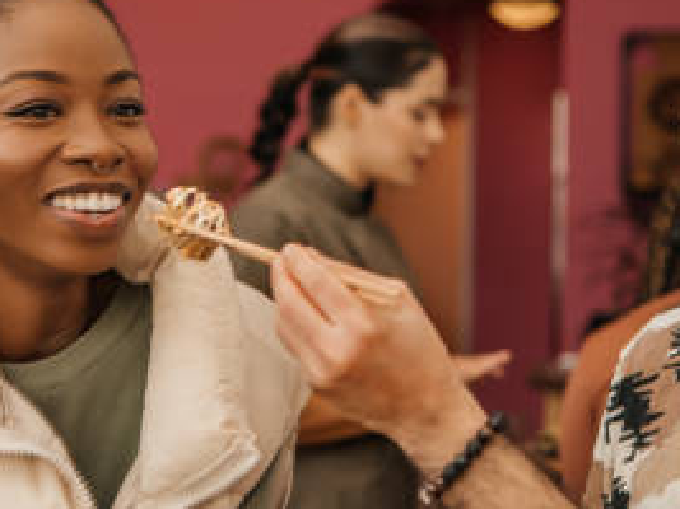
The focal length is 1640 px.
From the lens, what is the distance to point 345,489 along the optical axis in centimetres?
280

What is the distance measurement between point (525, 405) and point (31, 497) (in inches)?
316

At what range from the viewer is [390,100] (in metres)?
3.02

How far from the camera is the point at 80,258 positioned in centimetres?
166

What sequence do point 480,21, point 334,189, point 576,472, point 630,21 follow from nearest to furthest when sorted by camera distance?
point 576,472 → point 334,189 → point 630,21 → point 480,21

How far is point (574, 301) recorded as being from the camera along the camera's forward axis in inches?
266

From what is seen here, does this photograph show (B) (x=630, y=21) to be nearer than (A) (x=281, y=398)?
No

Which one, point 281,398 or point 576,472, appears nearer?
point 281,398

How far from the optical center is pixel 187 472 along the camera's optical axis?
1570 mm

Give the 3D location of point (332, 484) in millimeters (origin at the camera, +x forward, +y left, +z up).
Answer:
(2803, 13, -395)

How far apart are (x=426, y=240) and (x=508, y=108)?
0.94 m

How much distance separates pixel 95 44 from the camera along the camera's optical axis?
1686 millimetres

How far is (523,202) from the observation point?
396 inches

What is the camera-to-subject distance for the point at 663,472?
1611mm

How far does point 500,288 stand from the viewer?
32.9ft

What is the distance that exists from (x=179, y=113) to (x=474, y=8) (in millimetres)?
3535

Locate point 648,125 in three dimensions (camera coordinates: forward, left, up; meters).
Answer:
(6.63, -1.23, 0.51)

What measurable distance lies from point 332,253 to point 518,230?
7253 millimetres

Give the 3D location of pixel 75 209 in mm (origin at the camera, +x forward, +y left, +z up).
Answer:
(1660, 267, 45)

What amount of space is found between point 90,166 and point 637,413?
0.62 meters

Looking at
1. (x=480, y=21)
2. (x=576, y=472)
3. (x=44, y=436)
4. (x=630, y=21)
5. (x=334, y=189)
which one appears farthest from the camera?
(x=480, y=21)

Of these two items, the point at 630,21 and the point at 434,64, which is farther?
the point at 630,21

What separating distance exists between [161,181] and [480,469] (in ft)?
18.9
